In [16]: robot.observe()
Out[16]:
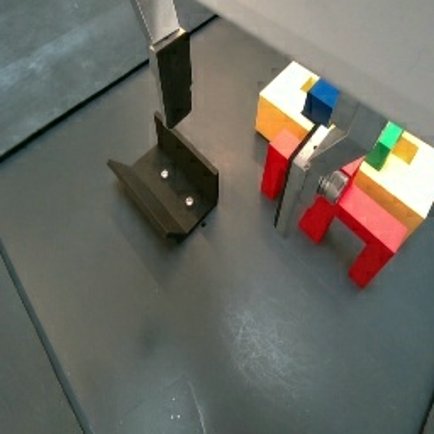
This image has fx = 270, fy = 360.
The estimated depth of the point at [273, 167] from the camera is 12.8 in.
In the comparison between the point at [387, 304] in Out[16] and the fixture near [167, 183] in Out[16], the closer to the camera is the point at [387, 304] in Out[16].
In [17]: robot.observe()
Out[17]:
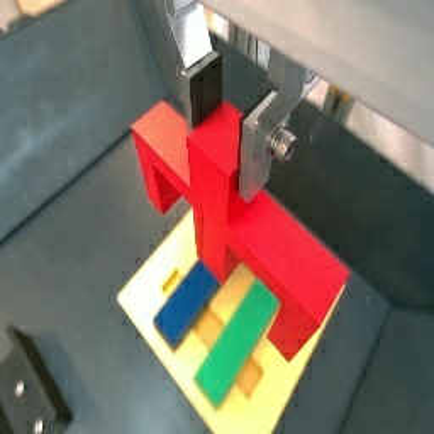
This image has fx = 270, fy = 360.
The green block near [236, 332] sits 12.7 in from the camera.
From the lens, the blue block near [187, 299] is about 13.3 in away.
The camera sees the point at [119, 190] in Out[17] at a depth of 19.7 in.
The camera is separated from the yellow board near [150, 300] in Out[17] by 14.3 in.
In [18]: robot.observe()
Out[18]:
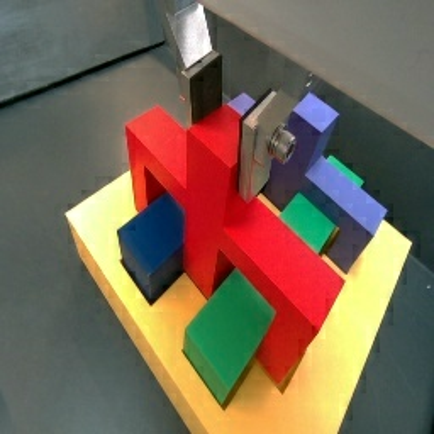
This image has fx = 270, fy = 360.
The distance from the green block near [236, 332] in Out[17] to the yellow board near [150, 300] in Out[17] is 4.9 in.
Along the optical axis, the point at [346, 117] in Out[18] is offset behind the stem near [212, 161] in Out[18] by 7.8 in.
